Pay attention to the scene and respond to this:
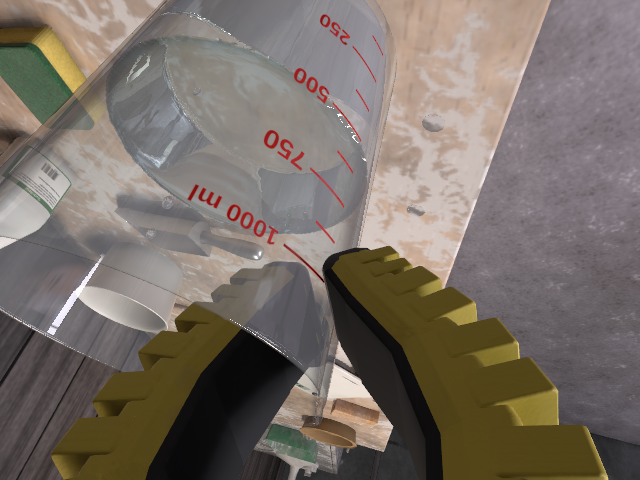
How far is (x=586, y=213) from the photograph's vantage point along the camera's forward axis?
5.490 ft

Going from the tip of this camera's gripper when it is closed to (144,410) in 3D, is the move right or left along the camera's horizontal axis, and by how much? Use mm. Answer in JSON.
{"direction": "left", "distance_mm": 33}

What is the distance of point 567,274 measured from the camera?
198.6 centimetres

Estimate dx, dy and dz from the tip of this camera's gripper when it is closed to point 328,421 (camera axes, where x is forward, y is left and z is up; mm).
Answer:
(1225, -23, -491)

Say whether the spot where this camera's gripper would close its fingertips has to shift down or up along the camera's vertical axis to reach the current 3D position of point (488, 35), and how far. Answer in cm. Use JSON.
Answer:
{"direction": "up", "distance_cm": 15.6}

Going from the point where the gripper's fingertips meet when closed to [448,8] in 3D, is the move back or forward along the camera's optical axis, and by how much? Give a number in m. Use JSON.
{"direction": "forward", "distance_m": 0.180}

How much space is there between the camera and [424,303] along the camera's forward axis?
101mm

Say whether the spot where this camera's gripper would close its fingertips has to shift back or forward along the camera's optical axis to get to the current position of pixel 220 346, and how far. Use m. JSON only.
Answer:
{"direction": "back", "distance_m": 0.034}

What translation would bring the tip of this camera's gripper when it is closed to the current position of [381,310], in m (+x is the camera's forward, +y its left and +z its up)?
(-0.035, -0.012, 0.003)

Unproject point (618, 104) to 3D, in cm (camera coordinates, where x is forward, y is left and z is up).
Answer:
(130.8, -80.2, 36.4)

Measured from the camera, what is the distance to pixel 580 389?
286.6cm

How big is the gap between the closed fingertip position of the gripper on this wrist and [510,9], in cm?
26.5

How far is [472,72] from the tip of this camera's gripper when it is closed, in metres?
0.28

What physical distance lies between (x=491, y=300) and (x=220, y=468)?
93.84 inches

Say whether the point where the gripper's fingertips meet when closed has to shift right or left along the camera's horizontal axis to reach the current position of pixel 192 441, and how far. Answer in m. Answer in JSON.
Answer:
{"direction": "left", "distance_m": 0.024}

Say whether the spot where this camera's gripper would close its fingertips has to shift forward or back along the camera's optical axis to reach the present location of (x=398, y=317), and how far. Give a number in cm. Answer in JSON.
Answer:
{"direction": "back", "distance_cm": 4.0}

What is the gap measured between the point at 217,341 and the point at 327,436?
1.49 metres

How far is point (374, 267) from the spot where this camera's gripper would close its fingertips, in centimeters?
2.6

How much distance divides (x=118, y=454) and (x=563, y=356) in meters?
2.89

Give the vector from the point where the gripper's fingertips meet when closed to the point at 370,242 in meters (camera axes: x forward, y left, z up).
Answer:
(0.434, -0.059, 0.015)
